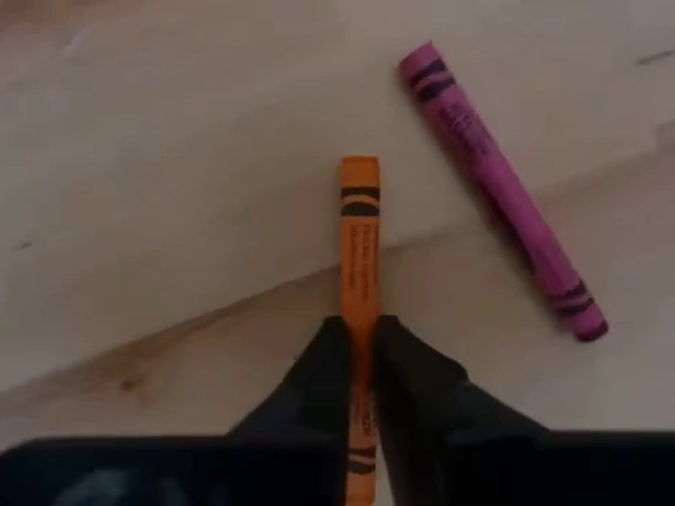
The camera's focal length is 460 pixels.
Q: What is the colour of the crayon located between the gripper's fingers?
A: The crayon between the gripper's fingers is orange.
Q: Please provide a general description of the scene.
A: Two crayons in paper wrappers rest on a flat surface, seen from above in dim light. The dark fingers of a gripper reach in from the bottom edge and are positioned around one crayon, while the other lies at an angle to the right.
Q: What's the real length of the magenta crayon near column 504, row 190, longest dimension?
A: 76 mm.
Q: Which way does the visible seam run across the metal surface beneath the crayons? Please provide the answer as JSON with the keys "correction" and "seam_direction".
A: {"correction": "The surface appears to be wood, not metal.", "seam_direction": "diagonal, rising from the lower left to the upper right"}
